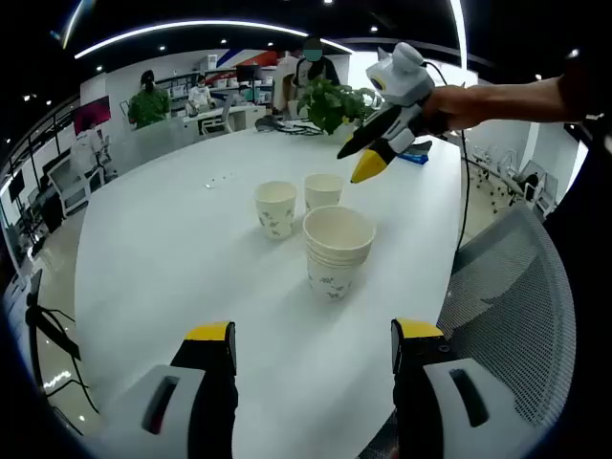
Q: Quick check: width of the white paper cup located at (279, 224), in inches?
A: About 2.3 inches.
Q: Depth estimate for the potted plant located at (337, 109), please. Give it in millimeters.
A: About 730 millimeters.
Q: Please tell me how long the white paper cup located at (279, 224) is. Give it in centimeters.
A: About 9.6 centimeters.
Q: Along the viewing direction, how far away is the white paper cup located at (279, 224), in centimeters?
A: About 32.6 centimeters.
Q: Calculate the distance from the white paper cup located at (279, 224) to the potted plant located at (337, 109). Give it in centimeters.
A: About 65.6 centimeters.
